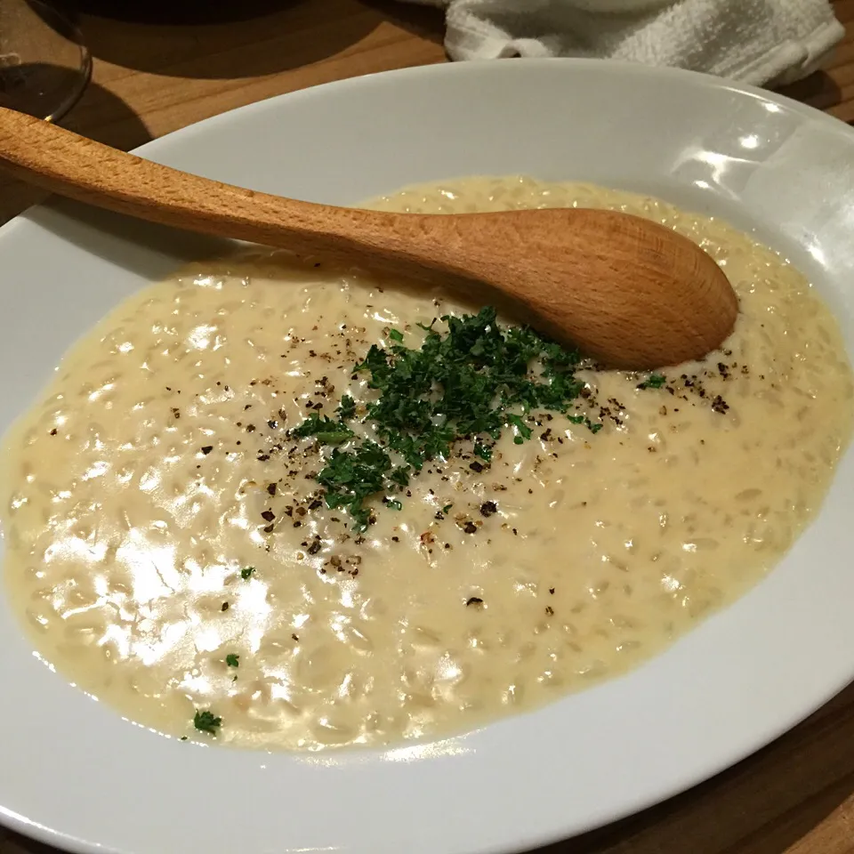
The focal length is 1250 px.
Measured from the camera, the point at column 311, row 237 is 30.4cm away.
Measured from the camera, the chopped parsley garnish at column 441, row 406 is 29.3cm away.
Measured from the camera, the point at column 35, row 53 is 35.2cm away.
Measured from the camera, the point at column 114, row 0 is 37.4cm away.
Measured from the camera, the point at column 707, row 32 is 34.9cm away.
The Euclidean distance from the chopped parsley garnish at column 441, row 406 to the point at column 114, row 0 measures 17.6cm.
